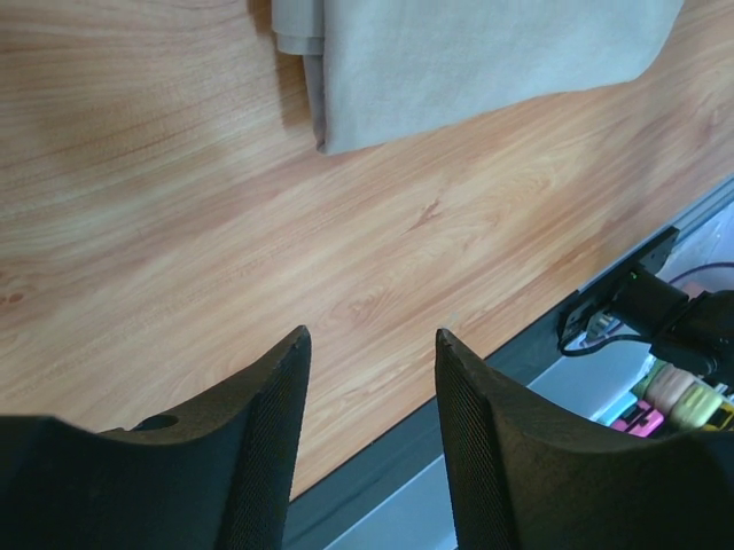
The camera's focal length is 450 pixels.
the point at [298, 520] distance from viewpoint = 37.2 centimeters.
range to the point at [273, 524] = 9.8 centimeters.
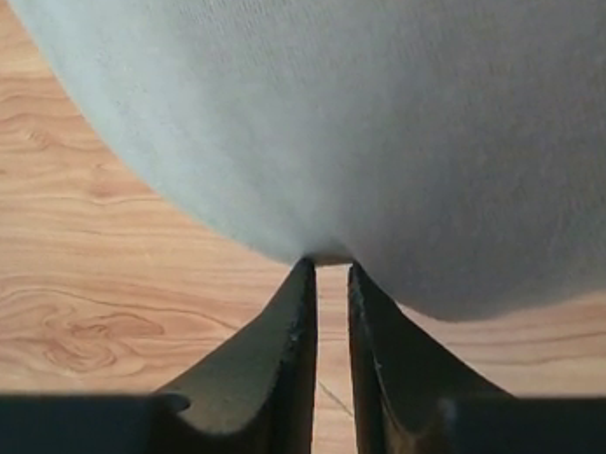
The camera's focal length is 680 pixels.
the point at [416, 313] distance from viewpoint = 17.9 centimeters.
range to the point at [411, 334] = 10.1 centimeters.
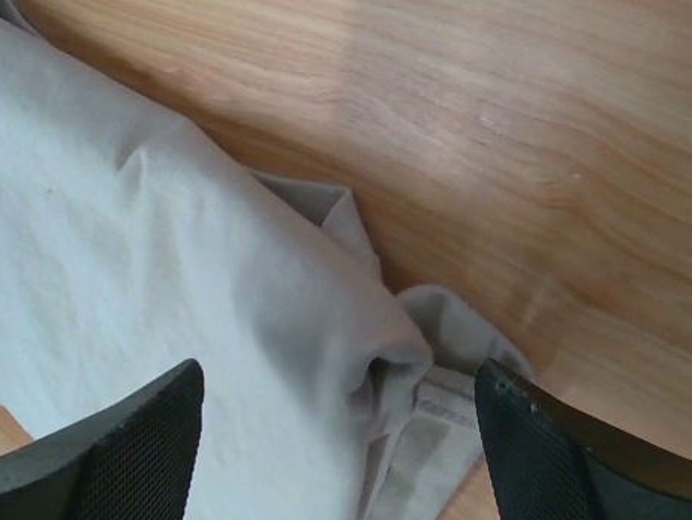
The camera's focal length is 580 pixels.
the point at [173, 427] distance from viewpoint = 12.1 centimeters.
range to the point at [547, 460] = 9.8 centimeters.
